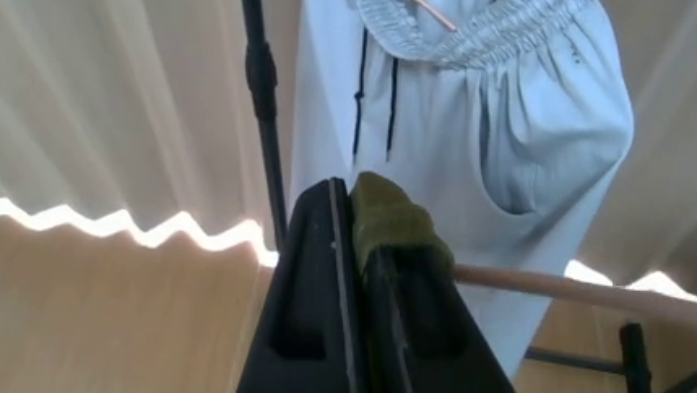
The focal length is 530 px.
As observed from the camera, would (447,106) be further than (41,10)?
No

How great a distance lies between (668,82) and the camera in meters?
0.806

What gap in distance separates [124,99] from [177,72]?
0.155 meters

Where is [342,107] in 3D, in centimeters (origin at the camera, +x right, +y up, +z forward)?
(-1.0, 10.6, 64.3)

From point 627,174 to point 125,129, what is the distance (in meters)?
0.941

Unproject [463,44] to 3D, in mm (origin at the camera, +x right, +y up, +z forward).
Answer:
(81, 109, 394)

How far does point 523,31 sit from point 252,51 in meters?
0.271

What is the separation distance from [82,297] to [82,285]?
1.45 inches

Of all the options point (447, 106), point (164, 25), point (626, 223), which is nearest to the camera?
point (447, 106)

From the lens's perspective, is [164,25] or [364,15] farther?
[164,25]

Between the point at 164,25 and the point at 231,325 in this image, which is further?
the point at 231,325

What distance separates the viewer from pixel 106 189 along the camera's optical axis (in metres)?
1.229

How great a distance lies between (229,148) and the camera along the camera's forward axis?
1.047 metres

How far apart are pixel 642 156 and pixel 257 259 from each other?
0.848 metres

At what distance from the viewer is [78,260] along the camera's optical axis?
4.288 ft

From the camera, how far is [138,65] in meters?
0.905

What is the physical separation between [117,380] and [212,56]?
752 millimetres

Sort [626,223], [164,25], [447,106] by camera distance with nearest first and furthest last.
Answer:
[447,106] → [164,25] → [626,223]

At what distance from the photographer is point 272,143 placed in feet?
2.093

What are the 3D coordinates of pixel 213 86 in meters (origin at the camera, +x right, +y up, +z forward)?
(-0.236, 0.191, 0.916)

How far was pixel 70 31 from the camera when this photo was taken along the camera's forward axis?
0.857 metres

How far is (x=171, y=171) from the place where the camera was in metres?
1.133

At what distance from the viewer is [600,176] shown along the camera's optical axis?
0.379 m
